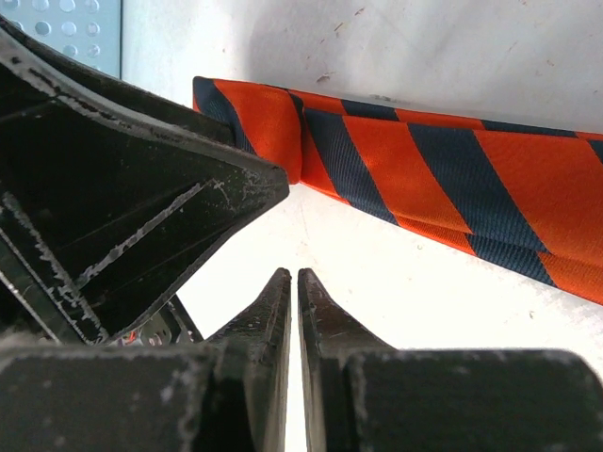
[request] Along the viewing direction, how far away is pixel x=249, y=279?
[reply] I'd estimate 10.4 in.
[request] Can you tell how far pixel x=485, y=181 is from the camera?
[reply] That's 5.0 in.
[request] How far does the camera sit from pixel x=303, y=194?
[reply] 8.1 in from the camera.
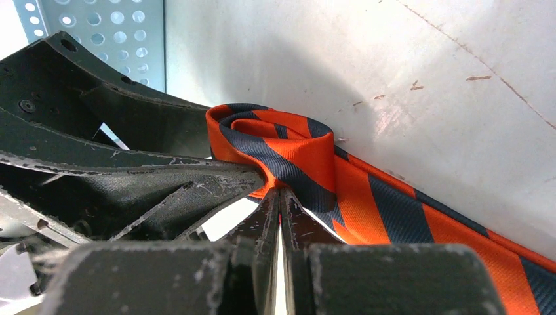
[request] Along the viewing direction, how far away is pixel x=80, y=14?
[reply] I'd estimate 7.5 in.
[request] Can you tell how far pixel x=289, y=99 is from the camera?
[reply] That's 6.1 in.
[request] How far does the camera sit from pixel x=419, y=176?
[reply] 4.4 in from the camera.
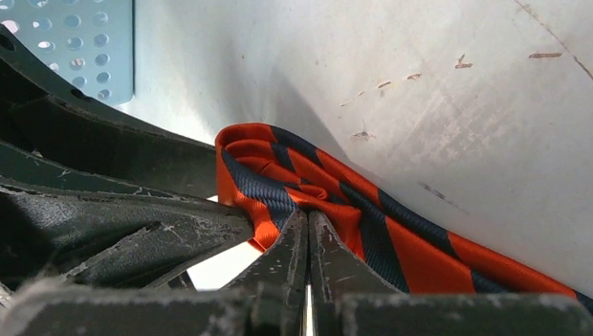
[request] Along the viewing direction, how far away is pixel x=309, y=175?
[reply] I'd estimate 6.1 in.
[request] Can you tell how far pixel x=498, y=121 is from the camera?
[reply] That's 3.9 in.
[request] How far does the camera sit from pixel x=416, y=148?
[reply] 4.7 in from the camera.
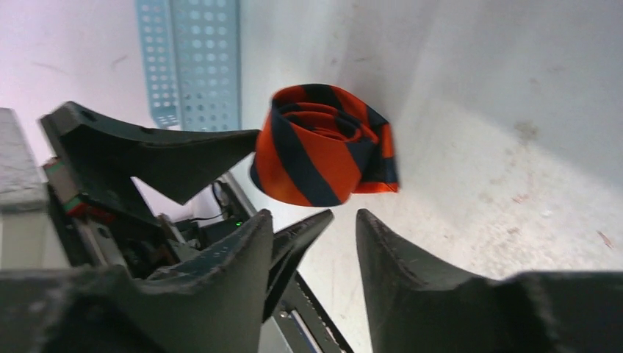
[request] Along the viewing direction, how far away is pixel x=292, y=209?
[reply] I'd estimate 14.4 in.
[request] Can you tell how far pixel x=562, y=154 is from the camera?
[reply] That's 5.6 in.
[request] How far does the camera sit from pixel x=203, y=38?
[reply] 14.3 in from the camera.
